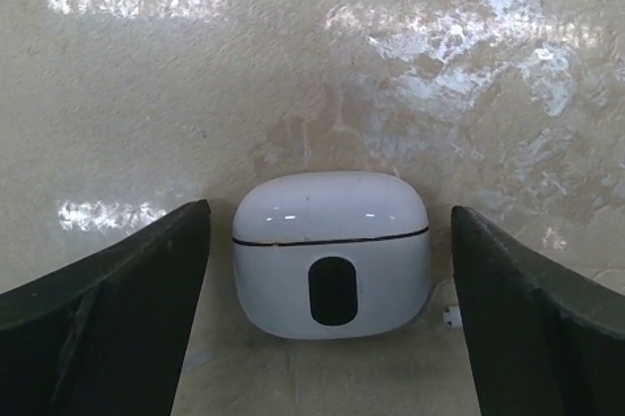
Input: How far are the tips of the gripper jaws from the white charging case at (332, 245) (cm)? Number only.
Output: 1.9
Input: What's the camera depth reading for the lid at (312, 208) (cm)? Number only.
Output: 13.0
